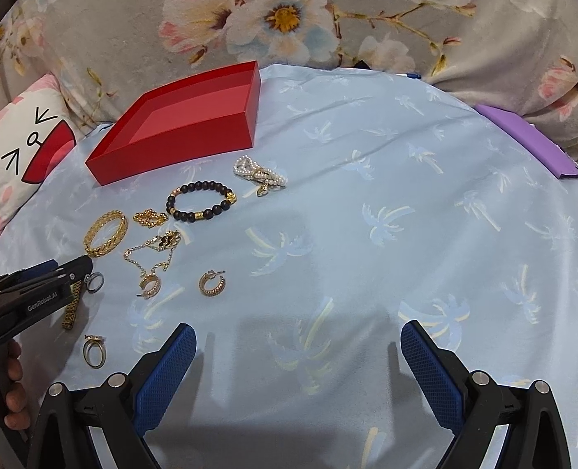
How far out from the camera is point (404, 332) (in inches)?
4.05

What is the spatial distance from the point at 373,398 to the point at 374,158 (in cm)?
21.8

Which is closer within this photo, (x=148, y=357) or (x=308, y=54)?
(x=148, y=357)

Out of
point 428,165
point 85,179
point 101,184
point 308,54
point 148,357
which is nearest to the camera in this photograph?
point 148,357

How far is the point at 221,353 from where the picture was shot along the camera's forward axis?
0.127 m

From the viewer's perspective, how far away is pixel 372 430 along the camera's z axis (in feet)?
0.294

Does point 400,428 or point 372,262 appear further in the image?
point 372,262

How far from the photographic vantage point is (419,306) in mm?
132

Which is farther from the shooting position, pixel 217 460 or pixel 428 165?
pixel 428 165

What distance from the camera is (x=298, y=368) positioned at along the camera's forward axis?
0.118 m

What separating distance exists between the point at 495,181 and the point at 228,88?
1.528 feet

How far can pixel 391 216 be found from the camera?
0.615 ft

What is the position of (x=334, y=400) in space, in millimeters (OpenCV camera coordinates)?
(22, 80, 103)

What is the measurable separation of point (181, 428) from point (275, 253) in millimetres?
127

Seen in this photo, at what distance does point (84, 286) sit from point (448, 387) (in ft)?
0.857

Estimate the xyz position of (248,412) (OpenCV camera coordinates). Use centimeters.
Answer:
(-2.1, 8.7, 10.3)

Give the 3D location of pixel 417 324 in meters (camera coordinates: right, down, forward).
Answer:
(0.057, 0.039, 0.098)

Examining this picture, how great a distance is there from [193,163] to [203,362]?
9.19 inches

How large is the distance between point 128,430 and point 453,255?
0.648ft

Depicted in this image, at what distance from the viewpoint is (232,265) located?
0.171m

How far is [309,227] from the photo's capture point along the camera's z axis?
0.187 meters

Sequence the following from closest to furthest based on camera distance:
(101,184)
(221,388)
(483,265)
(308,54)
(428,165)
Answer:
(221,388) → (483,265) → (428,165) → (101,184) → (308,54)

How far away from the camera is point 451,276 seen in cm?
14.3
